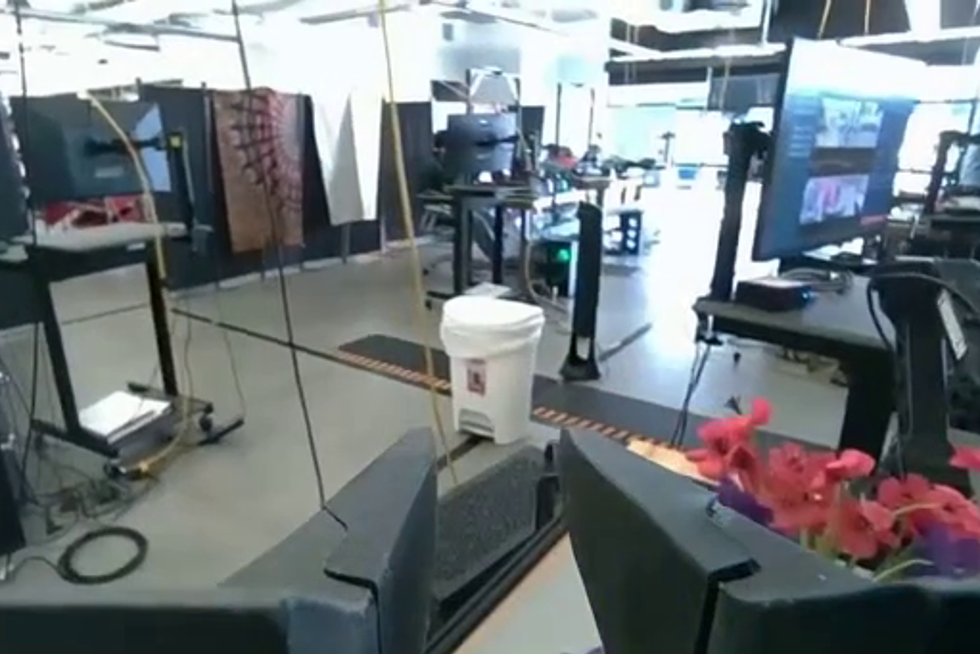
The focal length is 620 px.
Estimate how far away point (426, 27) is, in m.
4.811
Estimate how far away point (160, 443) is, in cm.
297.9
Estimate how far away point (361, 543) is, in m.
0.065
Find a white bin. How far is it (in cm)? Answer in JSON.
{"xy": [490, 365], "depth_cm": 284.8}
